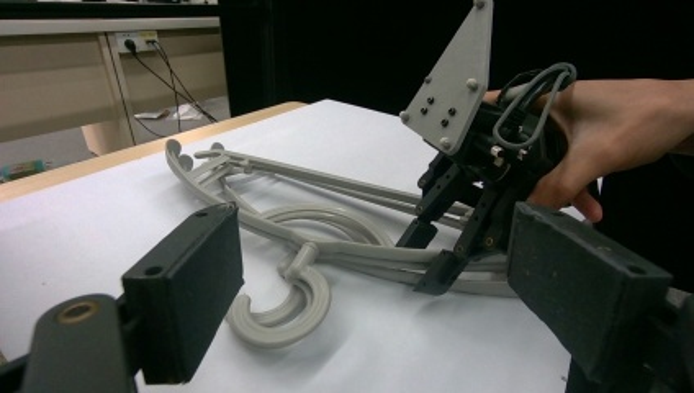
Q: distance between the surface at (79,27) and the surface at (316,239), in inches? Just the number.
60.4
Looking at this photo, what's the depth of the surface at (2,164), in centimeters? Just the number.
169.3
